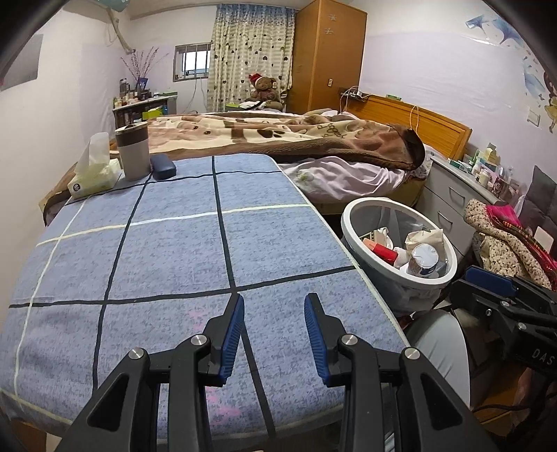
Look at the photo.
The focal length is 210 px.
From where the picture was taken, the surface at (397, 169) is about 32.1 in away.
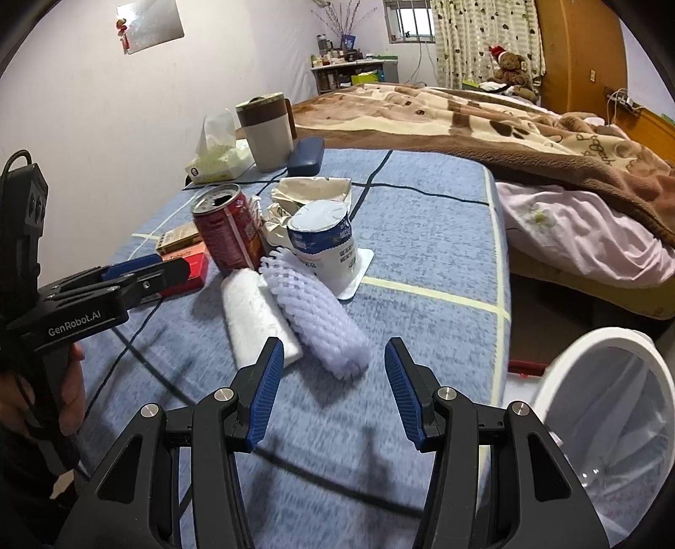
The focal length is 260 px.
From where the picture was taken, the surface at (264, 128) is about 14.6 in away.
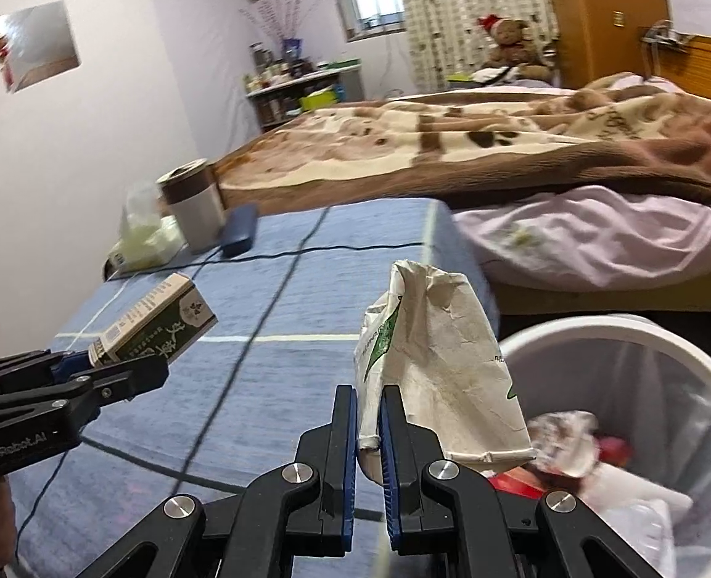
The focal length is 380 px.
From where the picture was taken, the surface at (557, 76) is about 80.1 in away.
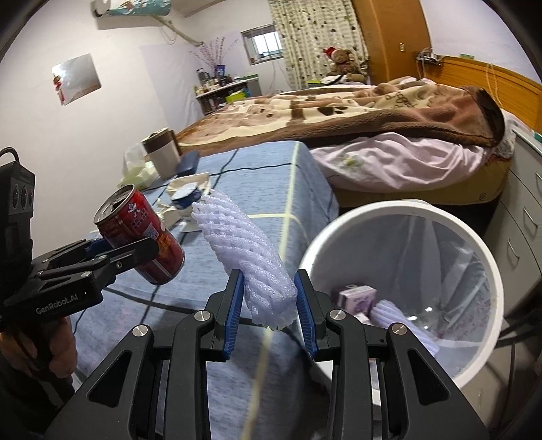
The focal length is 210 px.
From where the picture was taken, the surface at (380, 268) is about 10.6 in away.
